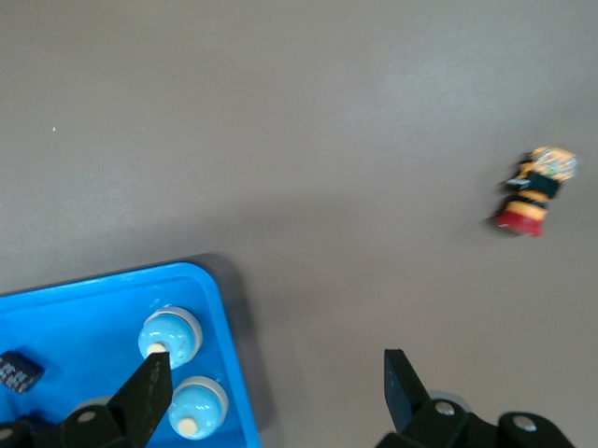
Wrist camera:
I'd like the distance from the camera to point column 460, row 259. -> 36.0 cm
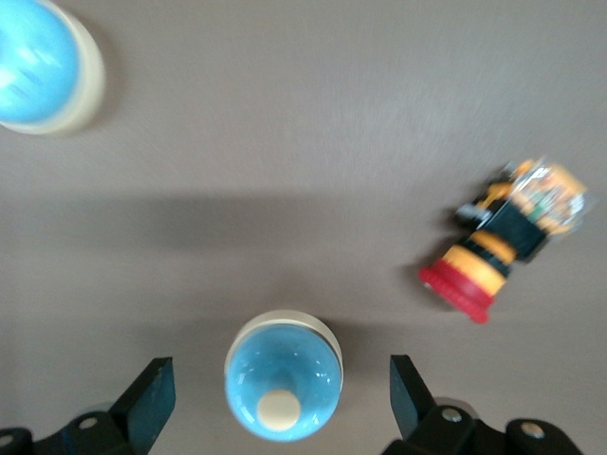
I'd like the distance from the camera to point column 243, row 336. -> 18.5 cm
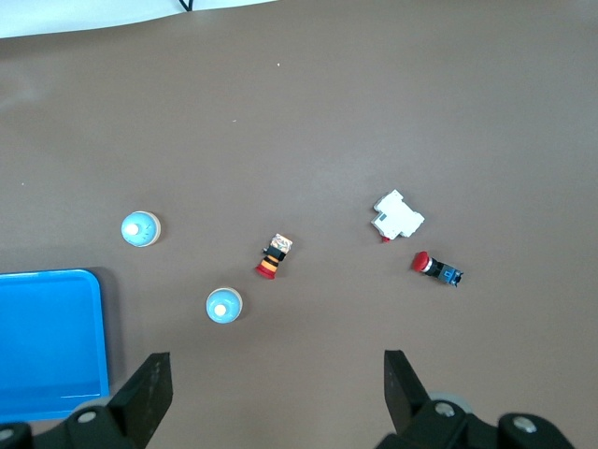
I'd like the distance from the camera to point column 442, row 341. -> 66.1 cm
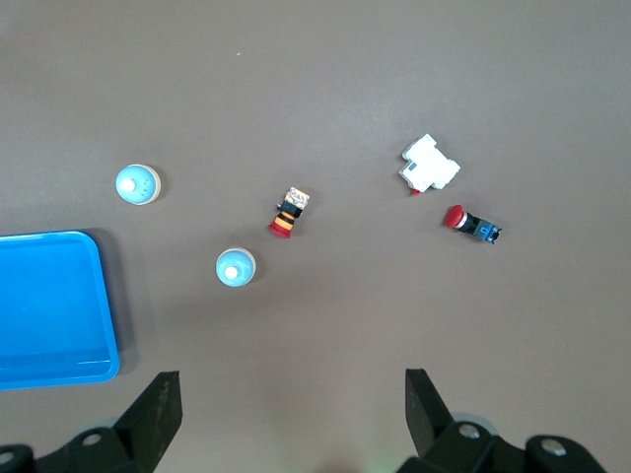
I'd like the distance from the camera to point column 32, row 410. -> 69.1 cm
